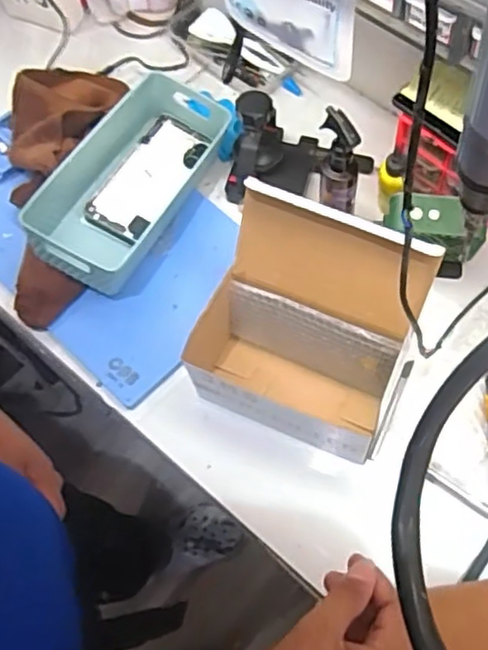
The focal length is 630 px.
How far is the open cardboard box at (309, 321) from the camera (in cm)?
56.7
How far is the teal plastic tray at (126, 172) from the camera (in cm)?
67.6
